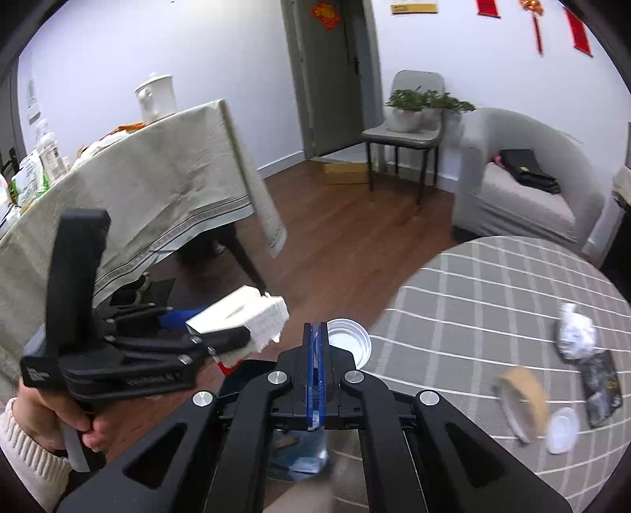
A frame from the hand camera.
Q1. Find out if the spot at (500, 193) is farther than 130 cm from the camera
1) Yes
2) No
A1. 2

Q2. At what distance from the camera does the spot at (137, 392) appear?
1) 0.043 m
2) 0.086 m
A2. 2

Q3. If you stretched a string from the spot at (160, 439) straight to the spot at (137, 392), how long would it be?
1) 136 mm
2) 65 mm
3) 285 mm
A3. 2

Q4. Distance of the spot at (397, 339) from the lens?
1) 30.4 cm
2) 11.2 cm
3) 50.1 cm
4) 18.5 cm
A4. 4

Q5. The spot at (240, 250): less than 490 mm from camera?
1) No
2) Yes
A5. 1

